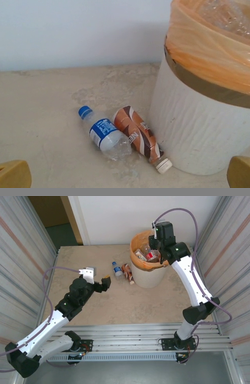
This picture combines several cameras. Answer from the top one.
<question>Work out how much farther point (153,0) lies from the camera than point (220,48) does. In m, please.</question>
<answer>0.373</answer>
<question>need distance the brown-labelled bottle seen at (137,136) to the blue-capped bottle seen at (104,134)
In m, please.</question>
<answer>0.072</answer>
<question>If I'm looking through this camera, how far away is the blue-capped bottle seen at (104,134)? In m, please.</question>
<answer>0.403</answer>
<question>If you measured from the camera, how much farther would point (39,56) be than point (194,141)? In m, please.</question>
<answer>0.265</answer>
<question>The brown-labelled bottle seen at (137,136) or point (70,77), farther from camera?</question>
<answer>point (70,77)</answer>
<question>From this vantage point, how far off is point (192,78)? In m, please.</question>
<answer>0.299</answer>
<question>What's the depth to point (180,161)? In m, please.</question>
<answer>0.410</answer>
